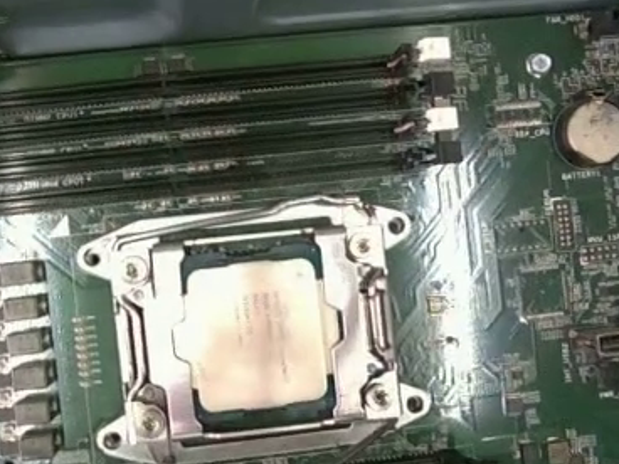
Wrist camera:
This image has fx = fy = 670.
<question>need distance the cpu cover at (142, 345) to the coin battery at (592, 130)
A: 3 in
B: 2 in
C: 6 in</question>
<answer>C</answer>
<question>which one is more distant the spot at pixel (182, 10) or the green motherboard at (542, 261)
A: the spot at pixel (182, 10)
B: the green motherboard at (542, 261)</question>
<answer>B</answer>
<question>How far is the green motherboard at (542, 261) to the spot at pixel (101, 22)?
A: 17 in
B: 10 in
C: 6 in
D: 4 in</question>
<answer>C</answer>
